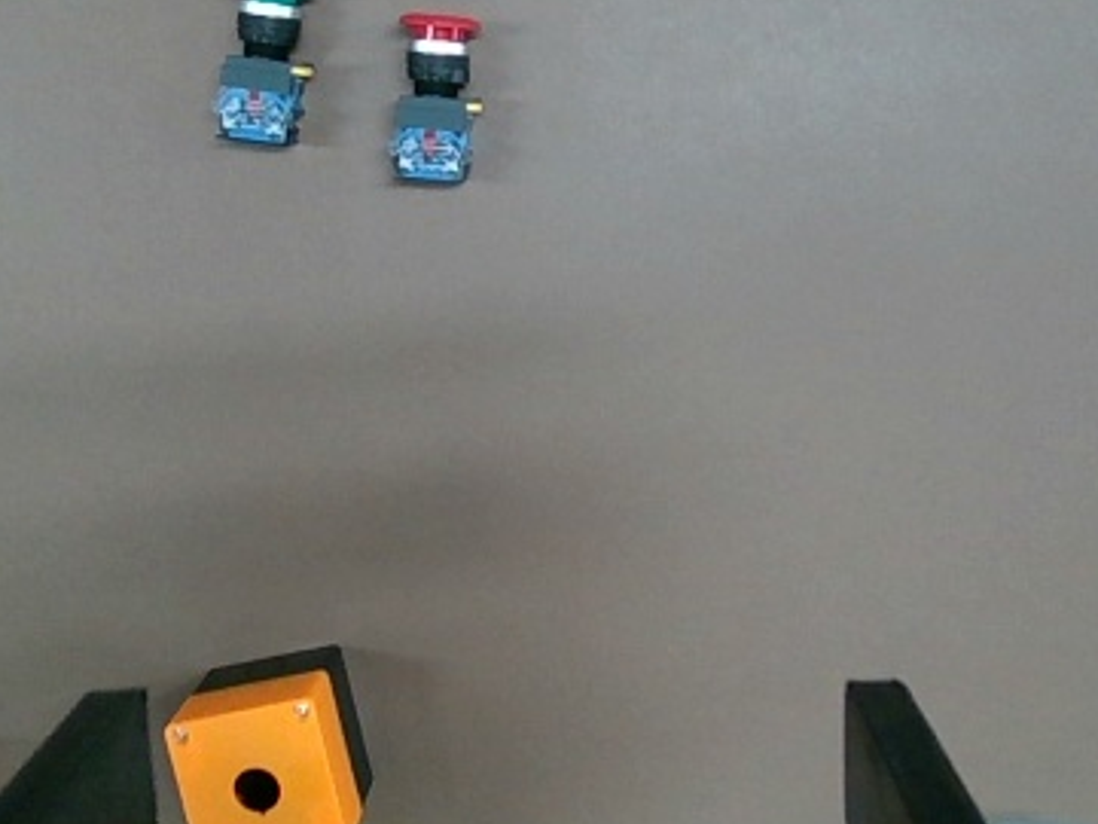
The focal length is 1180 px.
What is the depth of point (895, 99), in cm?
57.4
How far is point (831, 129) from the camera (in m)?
0.576
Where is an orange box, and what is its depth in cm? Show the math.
Position in the image: (266, 764)
Endpoints: (177, 787), (362, 746)
Size in the image = √((362 - 177)² + (787 - 746)²) = 189 px
Real size ≈ 8.8 cm
Distance = focal length · real size / size in the image = 1180 · 8.8 / 189 = 54.9 cm
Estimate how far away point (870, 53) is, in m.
0.572
